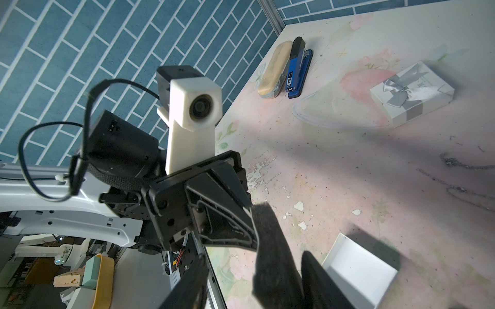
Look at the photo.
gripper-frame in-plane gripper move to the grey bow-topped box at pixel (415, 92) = right by 0.258 meters; up by 0.055 meters
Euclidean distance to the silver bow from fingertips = 0.359 meters
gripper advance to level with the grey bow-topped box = 0.229 meters
